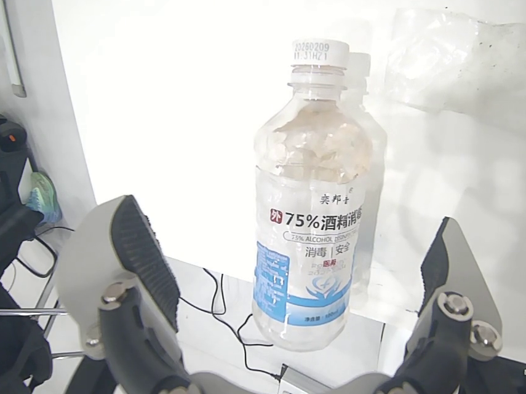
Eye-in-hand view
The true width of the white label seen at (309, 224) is 5.5 centimeters.
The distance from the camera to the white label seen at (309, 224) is 15.3 centimeters.
